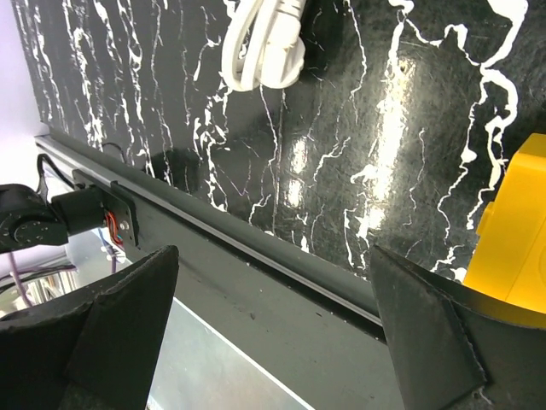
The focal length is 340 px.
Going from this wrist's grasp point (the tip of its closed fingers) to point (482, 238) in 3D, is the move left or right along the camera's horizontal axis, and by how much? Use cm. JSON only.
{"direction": "right", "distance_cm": 7.9}

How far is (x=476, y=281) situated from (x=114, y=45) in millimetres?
412

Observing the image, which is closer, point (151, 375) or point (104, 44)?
point (151, 375)

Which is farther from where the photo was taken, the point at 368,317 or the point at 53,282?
the point at 53,282

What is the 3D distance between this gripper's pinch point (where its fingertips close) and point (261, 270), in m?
0.172

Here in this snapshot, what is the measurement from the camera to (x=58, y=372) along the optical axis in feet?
0.224

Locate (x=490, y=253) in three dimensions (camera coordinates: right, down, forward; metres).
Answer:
(0.080, 0.017, 0.124)

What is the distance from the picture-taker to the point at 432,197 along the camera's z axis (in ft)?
0.627

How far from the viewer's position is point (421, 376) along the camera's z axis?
0.096 m

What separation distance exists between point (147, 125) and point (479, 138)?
0.330 meters

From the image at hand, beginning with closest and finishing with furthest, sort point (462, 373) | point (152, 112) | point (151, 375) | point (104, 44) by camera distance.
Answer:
point (462, 373) < point (151, 375) < point (152, 112) < point (104, 44)

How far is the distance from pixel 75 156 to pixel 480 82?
611 millimetres

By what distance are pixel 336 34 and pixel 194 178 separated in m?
0.203

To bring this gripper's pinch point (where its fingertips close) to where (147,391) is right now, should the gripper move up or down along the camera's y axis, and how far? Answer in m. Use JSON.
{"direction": "down", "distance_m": 0.044}

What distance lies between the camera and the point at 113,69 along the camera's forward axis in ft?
1.273

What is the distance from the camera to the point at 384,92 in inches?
7.53

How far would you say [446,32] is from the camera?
16.2cm

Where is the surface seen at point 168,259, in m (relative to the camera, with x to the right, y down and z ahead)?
(-0.044, 0.021, 0.136)

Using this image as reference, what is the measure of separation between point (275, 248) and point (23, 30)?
58.2 cm

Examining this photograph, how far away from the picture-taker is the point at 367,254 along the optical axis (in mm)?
232

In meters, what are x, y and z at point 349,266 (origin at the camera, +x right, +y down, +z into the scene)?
(0.053, 0.042, 0.245)

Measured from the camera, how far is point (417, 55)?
174mm

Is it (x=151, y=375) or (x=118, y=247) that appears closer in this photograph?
(x=151, y=375)

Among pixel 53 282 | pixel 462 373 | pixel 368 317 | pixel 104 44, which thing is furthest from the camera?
pixel 53 282

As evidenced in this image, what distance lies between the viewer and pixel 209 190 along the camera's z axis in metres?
0.333

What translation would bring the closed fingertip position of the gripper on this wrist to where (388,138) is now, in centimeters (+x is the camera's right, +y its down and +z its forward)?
(6.8, -6.1, 4.8)

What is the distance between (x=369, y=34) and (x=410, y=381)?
17.4 centimetres
